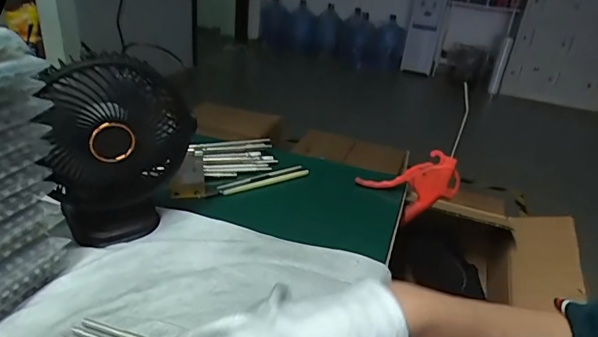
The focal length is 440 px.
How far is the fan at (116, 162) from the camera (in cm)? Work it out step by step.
Opposite edges: (106, 52), (106, 246)
Actual span ≈ 19.6 cm
Span in pixels = 246 - 52 = 194 px
Depth = focal length · actual span / span in pixels = 440 · 19.6 / 194 = 44.5 cm
